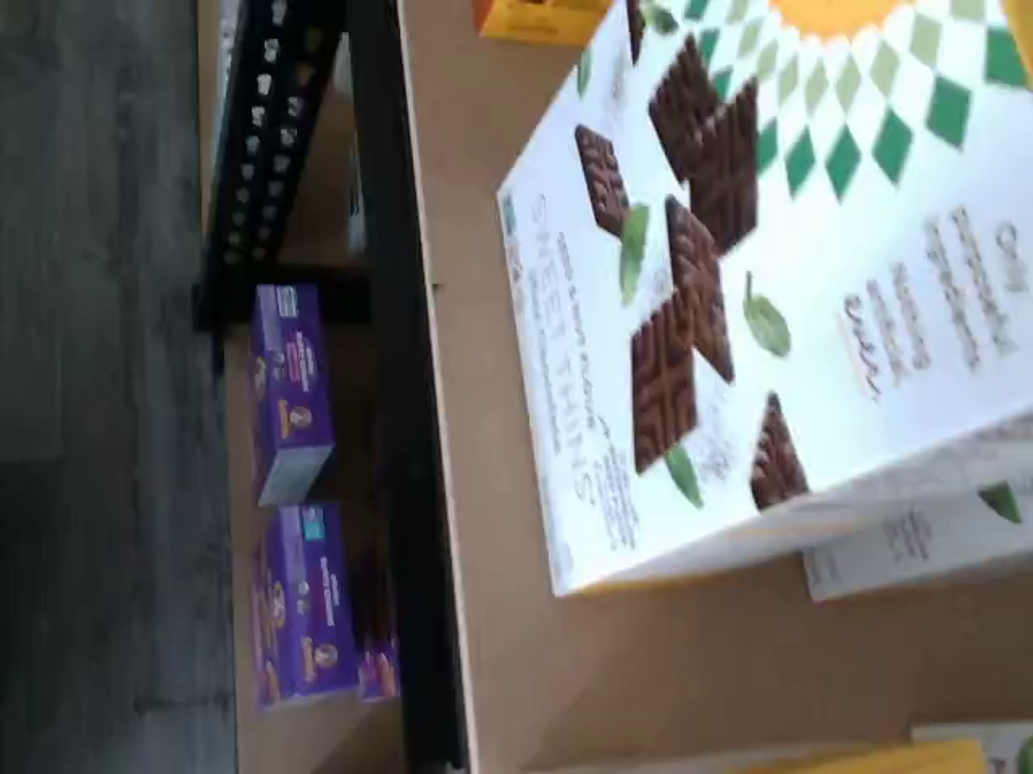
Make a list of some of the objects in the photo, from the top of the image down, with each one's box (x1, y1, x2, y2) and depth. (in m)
white Sweet Thins box: [499, 0, 1033, 593], 0.191 m
purple box: [252, 285, 334, 505], 0.750 m
white Sweet Thins box: [804, 479, 1033, 601], 0.259 m
purple box: [252, 503, 358, 706], 0.704 m

